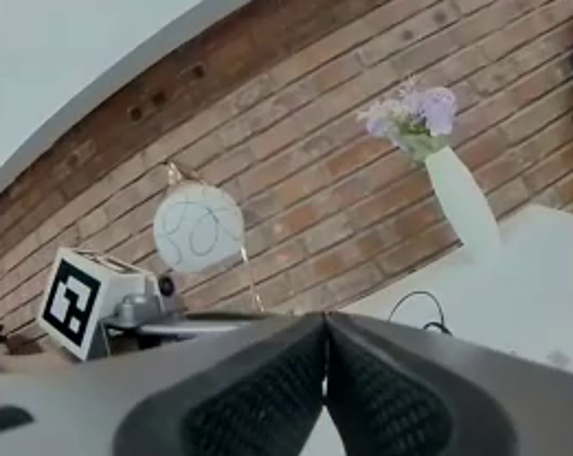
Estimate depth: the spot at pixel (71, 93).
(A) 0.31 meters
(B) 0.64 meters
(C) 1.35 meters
(B)

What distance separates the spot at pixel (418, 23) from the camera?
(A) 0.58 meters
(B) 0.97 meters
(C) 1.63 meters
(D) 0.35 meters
(A)

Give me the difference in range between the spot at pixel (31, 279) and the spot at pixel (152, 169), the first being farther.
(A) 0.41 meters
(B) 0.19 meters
(B)

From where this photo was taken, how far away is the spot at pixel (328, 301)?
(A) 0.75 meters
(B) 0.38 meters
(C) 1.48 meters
(A)

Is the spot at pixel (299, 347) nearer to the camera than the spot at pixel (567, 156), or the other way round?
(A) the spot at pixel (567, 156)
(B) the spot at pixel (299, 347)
(B)

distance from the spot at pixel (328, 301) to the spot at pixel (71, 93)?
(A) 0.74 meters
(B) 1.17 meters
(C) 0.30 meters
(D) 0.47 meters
(A)

